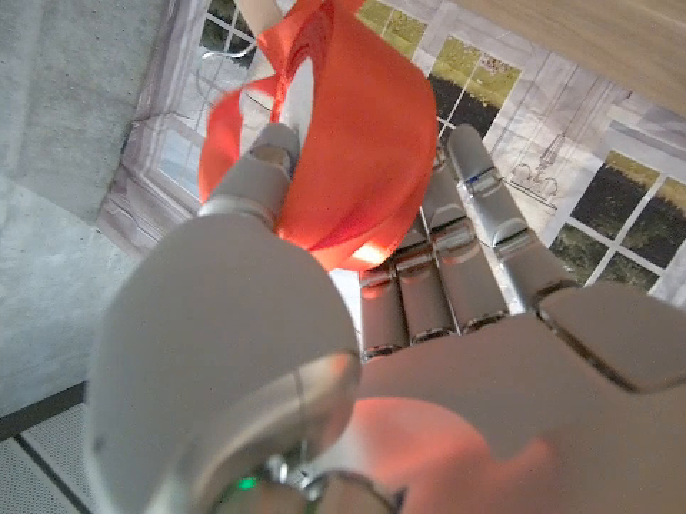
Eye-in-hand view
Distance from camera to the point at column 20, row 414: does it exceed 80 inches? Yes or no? no
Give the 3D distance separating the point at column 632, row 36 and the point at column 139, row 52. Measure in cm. 106 centimeters
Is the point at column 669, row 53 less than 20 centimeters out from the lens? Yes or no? no
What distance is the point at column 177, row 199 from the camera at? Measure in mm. 875 millimeters
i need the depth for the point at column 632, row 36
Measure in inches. 15 inches
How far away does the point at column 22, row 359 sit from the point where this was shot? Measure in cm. 107 centimeters
